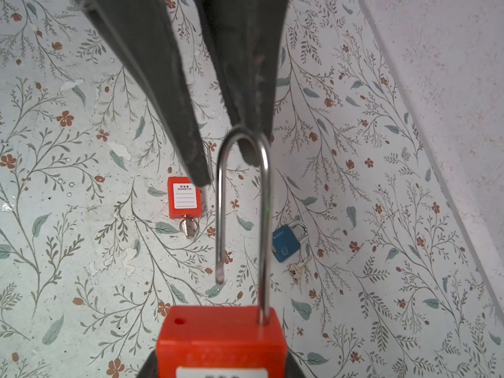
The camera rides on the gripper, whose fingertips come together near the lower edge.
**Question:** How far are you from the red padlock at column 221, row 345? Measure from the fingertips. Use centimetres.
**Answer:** 2.8

